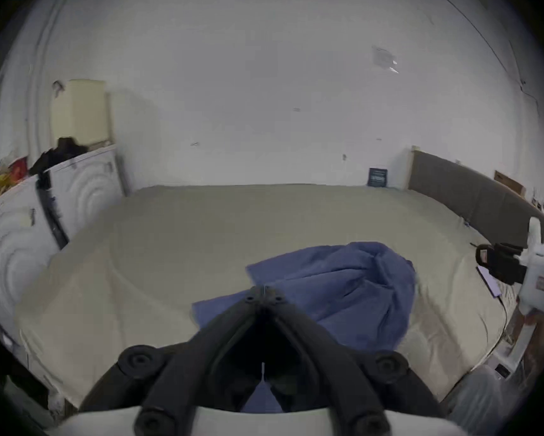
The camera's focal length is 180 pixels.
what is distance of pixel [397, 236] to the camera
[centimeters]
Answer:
57.1
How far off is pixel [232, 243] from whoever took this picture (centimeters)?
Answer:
53.3
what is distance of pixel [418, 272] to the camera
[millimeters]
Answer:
408
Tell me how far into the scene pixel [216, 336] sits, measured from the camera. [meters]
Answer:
0.062
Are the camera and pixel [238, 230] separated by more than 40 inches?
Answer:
No
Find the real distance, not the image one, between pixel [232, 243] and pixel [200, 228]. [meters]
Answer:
0.155
